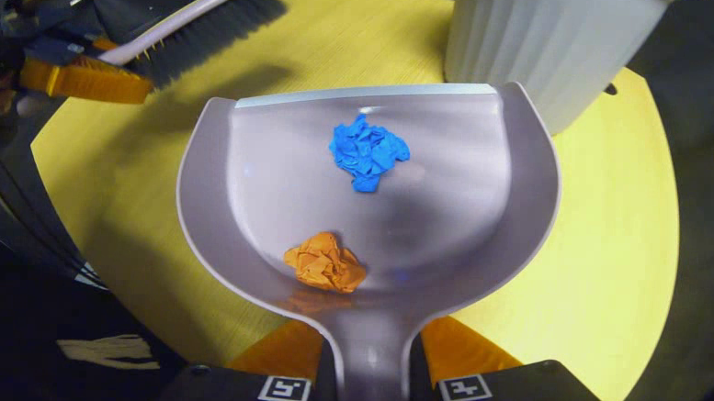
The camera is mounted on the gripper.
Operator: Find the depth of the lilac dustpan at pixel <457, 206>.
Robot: 15.2 centimeters.
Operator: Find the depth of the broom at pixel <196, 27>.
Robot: 15.0 centimeters.
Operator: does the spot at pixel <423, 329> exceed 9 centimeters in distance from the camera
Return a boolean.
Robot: True
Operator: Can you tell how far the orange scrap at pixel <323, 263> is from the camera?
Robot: 14.9 centimeters.
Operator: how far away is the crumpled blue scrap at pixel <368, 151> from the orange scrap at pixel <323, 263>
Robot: 7.3 centimeters.
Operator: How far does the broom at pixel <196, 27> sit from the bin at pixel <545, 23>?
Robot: 25.3 centimeters.
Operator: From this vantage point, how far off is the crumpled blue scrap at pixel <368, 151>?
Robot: 16.2 centimeters.
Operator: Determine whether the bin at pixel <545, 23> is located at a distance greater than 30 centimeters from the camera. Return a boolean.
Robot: False
